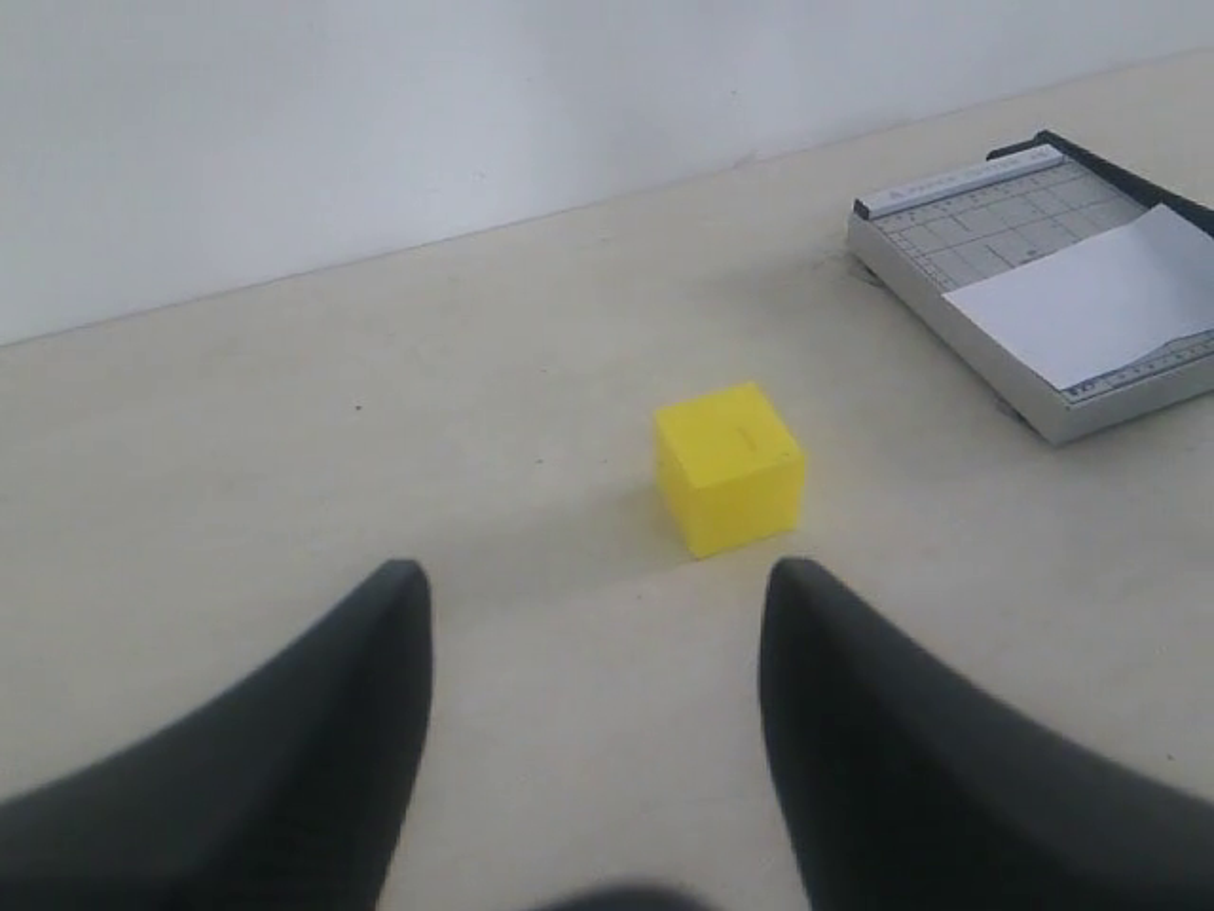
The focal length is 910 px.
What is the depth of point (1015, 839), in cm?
6.6
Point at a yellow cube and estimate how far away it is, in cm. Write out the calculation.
Location: (731, 464)
Endpoints: (707, 395), (754, 540)
Size in the image = √((754 − 707)² + (540 − 395)²) = 152 px
Physical size ≈ 8.3 cm
Distance from the camera = focal length × physical size / size in the image = 910 × 8.3 / 152 = 49.7 cm
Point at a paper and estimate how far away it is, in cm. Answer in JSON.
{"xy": [1089, 308], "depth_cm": 56.5}
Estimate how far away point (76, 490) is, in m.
0.567
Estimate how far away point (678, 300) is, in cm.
65.7
